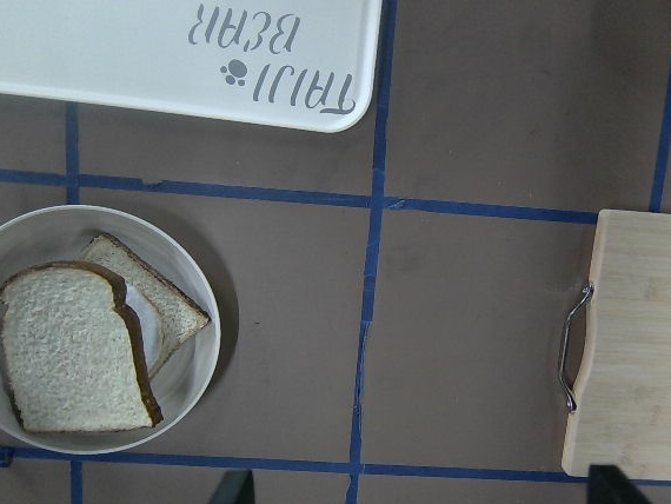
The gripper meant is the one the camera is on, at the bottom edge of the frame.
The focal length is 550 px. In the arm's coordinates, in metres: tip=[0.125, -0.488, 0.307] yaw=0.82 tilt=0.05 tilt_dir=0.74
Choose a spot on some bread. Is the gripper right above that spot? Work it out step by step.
Bread: pixel (70, 329)
Where the gripper would land: (372, 309)
Error right in the picture ~ -0.229 m
Error up in the picture ~ 0.000 m
Picture right, in the arm's axes = (cos(yaw), sin(yaw)) = (cos(0.82), sin(0.82)) = (0.682, 0.731)
Picture up, in the arm's axes = (-sin(yaw), cos(yaw)) = (-0.731, 0.682)
Move = error right * picture right + error up * picture up = -0.229 * (0.682, 0.731) + 0.000 * (-0.731, 0.682) = (-0.156, -0.167) m
New position = tip + move = (0.125, -0.488) + (-0.156, -0.167) = (-0.031, -0.655) m
Distance to move = sqrt((-0.156)**2 + (-0.167)**2) = 0.229 m
Lined up (within 0.02 m)? 0.229 >= 0.02, so no
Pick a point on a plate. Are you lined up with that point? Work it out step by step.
Plate: pixel (48, 234)
Where the gripper would land: (372, 309)
Error right in the picture ~ -0.261 m
Error up in the picture ~ 0.070 m
Picture right, in the arm's axes = (cos(yaw), sin(yaw)) = (cos(0.82), sin(0.82)) = (0.682, 0.731)
Picture up, in the arm's axes = (-sin(yaw), cos(yaw)) = (-0.731, 0.682)
Move = error right * picture right + error up * picture up = -0.261 * (0.682, 0.731) + 0.070 * (-0.731, 0.682) = (-0.229, -0.143) m
New position = tip + move = (0.125, -0.488) + (-0.229, -0.143) = (-0.104, -0.631) m
Distance to move = sqrt((-0.229)**2 + (-0.143)**2) = 0.270 m
Lined up (within 0.02 m)? 0.270 >= 0.02, so no
